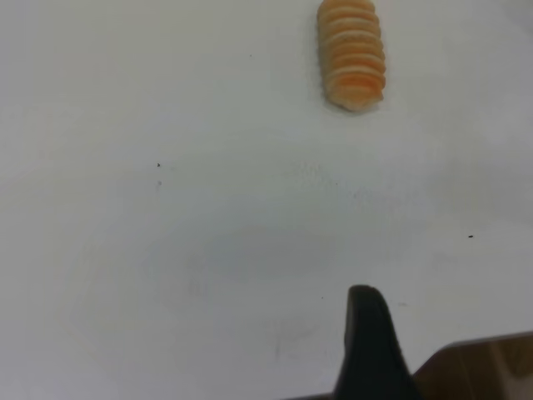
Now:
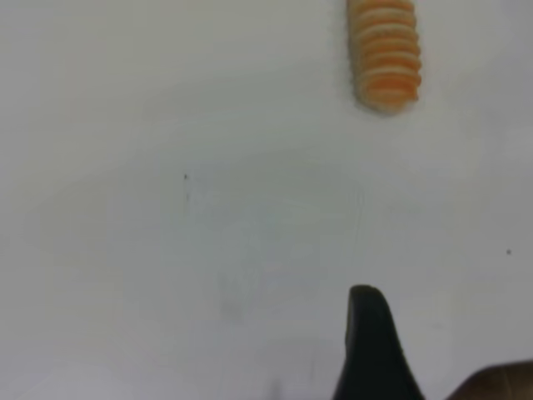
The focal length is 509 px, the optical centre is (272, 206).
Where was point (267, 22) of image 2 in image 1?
[243, 32]
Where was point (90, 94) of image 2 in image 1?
[70, 91]
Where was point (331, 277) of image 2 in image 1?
[300, 259]
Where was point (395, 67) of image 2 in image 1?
[360, 66]
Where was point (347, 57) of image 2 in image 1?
[317, 64]
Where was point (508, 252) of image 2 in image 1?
[470, 236]
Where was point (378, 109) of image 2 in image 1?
[346, 108]
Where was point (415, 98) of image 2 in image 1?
[381, 97]
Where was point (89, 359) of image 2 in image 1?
[52, 339]
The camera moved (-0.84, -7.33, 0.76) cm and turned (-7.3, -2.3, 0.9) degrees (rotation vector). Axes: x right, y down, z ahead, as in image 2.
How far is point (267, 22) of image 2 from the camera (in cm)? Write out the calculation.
Same point in image 1: (243, 32)
Lens distortion: small
With the camera's turn undone = (243, 32) rotated by (7.3, 2.3, -0.9) degrees = (259, -43)
Disparity in y = -43 − 22 = -65 px
Pixels from centre = -43 − 206 = -249 px
Depth = (focal length × move down − pixels from centre × move ahead) ÷ disparity = (509 × (-7.33) − (-249) × 0.76) ÷ (-65) = (-3730.97 − (-189.24)) ÷ (-65) = -3541.73 ÷ (-65) = 54.5 cm
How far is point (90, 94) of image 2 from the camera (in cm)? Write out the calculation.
Same point in image 1: (70, 91)
Lens distortion: small
With the camera's turn undone = (70, 91) rotated by (7.3, 2.3, -0.9) degrees = (84, 26)
Disparity in y = 26 − 94 = -68 px
Pixels from centre = 26 − 206 = -180 px
Depth = (focal length × move down − pixels from centre × move ahead) ÷ disparity = (509 × (-7.33) − (-180) × 0.76) ÷ (-68) = (-3730.97 − (-136.8)) ÷ (-68) = -3594.17 ÷ (-68) = 52.9 cm
